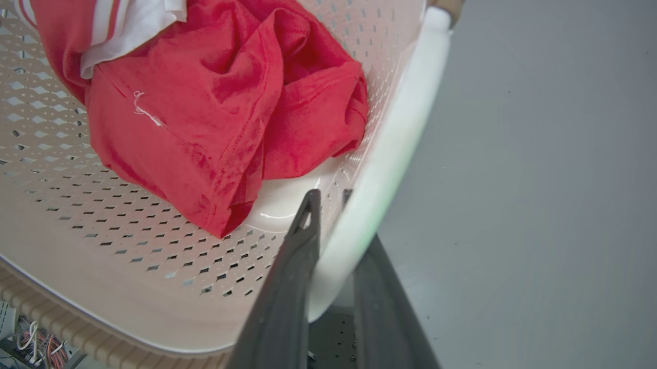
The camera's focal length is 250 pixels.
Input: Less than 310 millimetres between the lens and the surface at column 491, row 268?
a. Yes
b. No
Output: b.
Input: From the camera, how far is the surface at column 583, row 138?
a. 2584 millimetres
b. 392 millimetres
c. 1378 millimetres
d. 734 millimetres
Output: b.
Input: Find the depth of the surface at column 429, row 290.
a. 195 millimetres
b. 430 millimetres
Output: b.
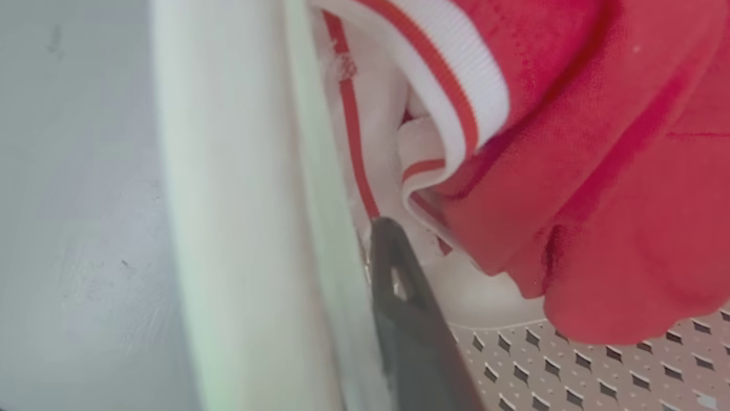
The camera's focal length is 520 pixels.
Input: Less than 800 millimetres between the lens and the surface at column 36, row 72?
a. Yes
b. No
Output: a.
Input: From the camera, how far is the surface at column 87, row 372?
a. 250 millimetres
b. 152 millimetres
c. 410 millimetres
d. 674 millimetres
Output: c.
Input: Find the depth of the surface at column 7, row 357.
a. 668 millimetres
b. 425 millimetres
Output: b.
